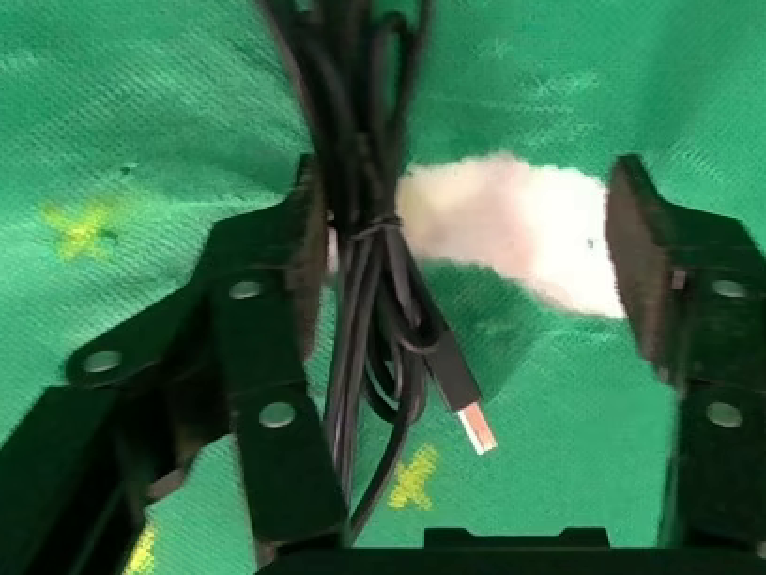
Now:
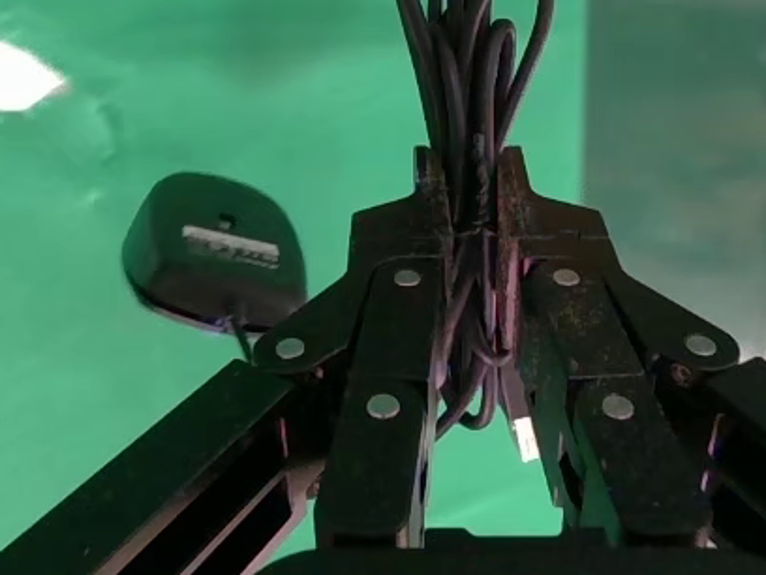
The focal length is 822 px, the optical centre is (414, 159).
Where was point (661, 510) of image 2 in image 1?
on the gripper
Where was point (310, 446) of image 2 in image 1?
on the gripper
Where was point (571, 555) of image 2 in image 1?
on the gripper
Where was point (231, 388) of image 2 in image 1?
on the gripper
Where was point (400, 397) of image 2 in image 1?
on the gripper
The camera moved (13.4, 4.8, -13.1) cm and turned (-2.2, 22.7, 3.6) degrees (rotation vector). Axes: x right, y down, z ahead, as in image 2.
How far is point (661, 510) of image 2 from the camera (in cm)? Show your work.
Match in image 1: it moves with the camera, so can't triangulate
Depth by eye ≈ 7.4 cm
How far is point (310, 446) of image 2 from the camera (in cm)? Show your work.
Match in image 1: it moves with the camera, so can't triangulate
Depth by eye ≈ 9.9 cm
